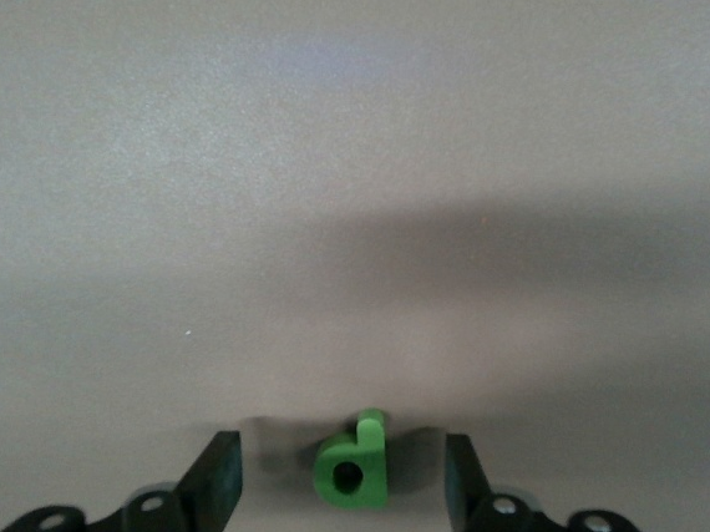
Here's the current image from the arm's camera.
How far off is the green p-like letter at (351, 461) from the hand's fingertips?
9 mm
